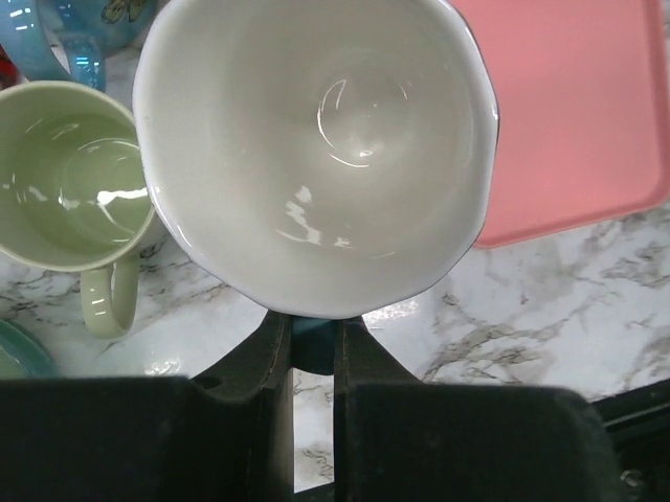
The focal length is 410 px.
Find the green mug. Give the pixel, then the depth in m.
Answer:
(63, 178), 0.261 m

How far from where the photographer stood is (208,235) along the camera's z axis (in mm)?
105

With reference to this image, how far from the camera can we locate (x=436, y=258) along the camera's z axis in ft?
0.34

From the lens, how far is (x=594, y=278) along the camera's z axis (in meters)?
0.36

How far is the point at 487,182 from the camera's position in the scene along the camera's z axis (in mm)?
94

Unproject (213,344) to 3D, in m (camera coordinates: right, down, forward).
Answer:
(-0.090, 0.064, 0.294)

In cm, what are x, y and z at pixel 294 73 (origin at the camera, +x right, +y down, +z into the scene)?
(-1.2, -5.2, 11.6)

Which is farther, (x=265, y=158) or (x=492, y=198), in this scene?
(x=492, y=198)

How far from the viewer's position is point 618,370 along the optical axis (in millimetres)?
372

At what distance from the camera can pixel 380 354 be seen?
91 millimetres

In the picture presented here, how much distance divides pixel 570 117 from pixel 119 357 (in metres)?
0.40

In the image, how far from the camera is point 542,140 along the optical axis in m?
0.34

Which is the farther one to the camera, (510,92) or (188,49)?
(510,92)

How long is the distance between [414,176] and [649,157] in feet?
1.16

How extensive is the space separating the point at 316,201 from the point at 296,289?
0.097ft

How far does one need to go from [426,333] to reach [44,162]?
0.28m

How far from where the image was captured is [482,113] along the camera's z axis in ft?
0.29

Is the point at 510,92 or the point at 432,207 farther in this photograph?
the point at 510,92
